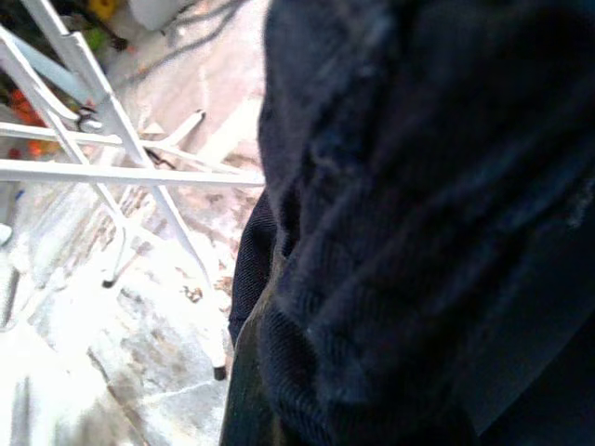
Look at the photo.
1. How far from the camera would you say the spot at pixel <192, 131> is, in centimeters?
122.9 cm.
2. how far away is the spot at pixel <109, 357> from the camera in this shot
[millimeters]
1012 mm.
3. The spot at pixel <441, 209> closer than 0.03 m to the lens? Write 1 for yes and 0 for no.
0
